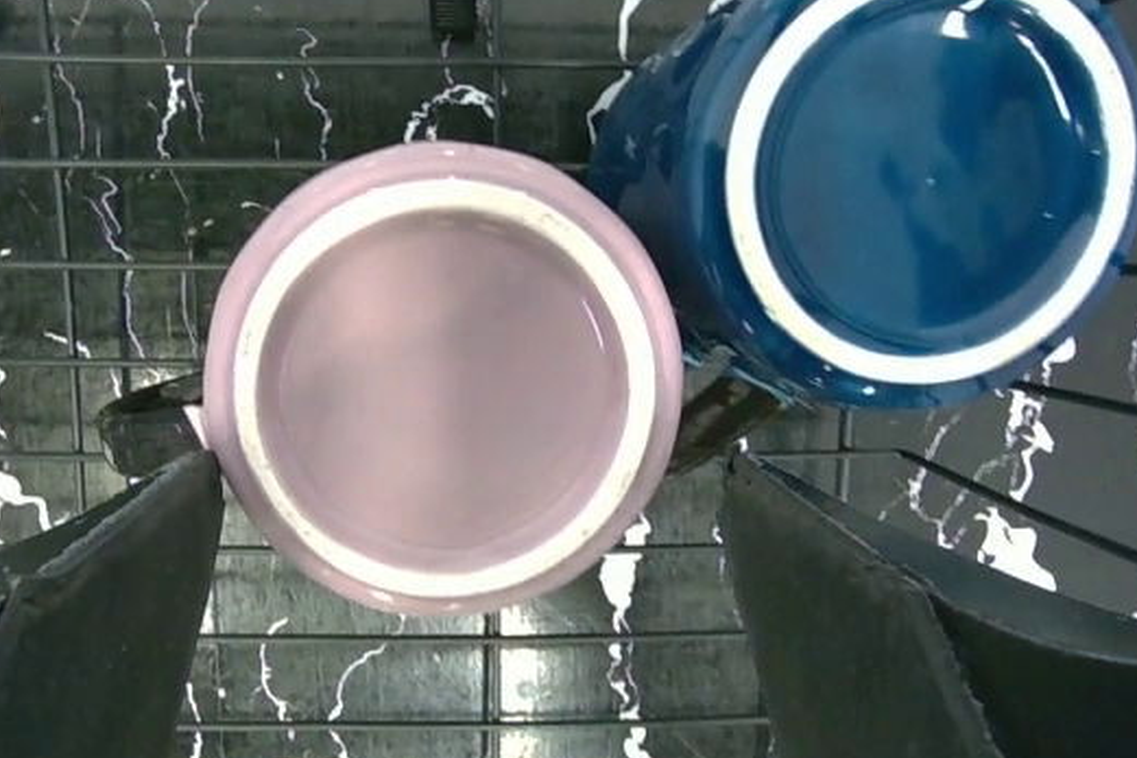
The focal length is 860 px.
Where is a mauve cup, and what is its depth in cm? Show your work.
Location: (435, 396)
Opposite edges: (249, 242), (609, 547)
Apparent size = sqrt((609 - 249)^2 + (547 - 242)^2) = 472 px
Actual size: about 7.3 cm
Distance from the camera = focal length * actual size / apparent size = 860 * 7.3 / 472 = 13.3 cm
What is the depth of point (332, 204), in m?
0.125
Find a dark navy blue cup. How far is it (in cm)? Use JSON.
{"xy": [876, 173], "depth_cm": 14.3}
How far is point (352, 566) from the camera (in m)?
0.133
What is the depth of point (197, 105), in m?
0.240
